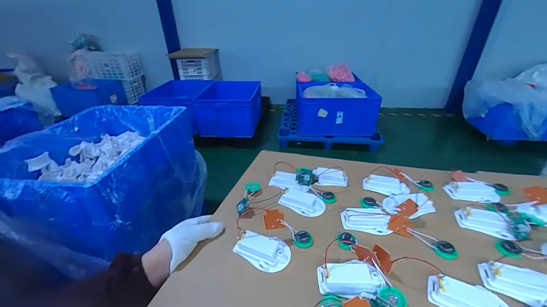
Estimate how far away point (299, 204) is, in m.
0.416
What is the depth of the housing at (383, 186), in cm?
45.7
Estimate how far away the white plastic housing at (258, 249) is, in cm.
34.0
